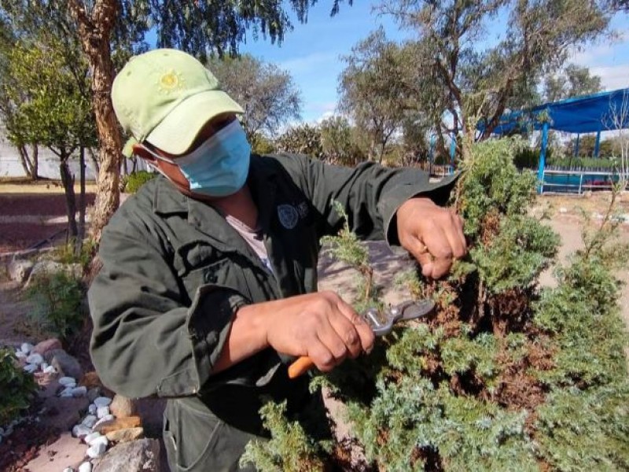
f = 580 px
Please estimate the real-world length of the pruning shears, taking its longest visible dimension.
22.1 centimetres
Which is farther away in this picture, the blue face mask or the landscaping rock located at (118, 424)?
the landscaping rock
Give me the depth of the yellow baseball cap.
90.1 centimetres
